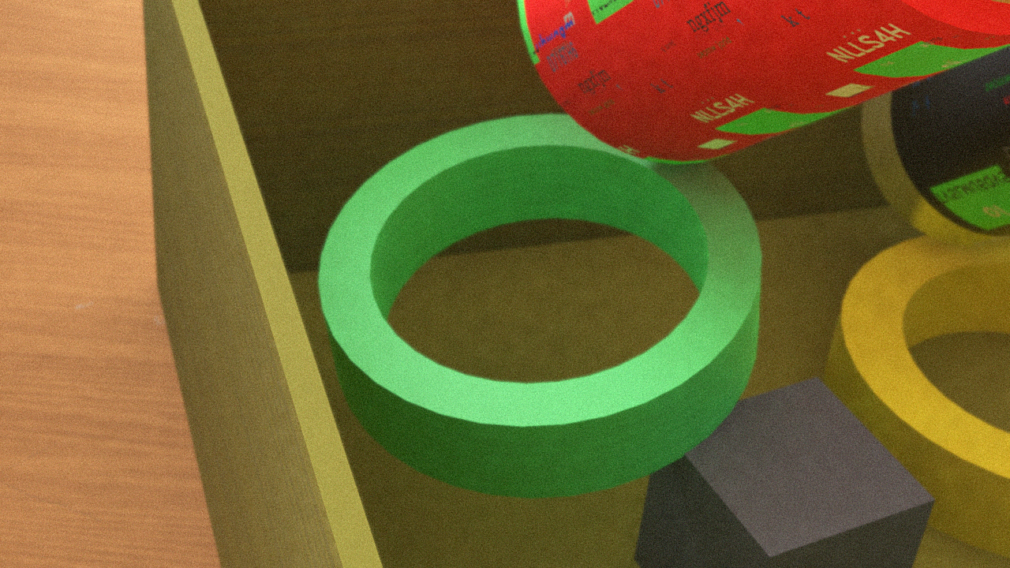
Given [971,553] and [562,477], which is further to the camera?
[971,553]

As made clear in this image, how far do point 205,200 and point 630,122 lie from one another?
0.312 ft

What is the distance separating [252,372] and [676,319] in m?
0.20

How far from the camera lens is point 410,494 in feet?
1.33

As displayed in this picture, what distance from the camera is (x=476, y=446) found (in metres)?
0.35

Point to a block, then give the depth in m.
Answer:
[784,492], 0.354 m

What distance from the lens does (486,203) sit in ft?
1.35

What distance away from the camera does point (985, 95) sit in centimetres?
40.7

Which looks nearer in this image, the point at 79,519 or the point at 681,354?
the point at 681,354

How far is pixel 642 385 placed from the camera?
1.131 feet

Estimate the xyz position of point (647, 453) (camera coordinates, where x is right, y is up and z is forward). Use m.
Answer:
(0.030, -0.036, 0.353)

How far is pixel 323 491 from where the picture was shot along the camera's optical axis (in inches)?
9.40

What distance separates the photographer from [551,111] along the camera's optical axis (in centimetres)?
46.3

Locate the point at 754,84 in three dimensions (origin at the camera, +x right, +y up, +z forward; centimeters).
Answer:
(4.8, 3.8, 32.1)

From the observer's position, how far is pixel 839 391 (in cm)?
43.2

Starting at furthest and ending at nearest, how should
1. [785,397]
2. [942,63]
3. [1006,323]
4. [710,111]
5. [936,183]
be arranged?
[1006,323] → [936,183] → [785,397] → [710,111] → [942,63]

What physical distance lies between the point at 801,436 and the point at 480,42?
14.2 centimetres

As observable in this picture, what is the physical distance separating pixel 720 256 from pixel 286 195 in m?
0.14
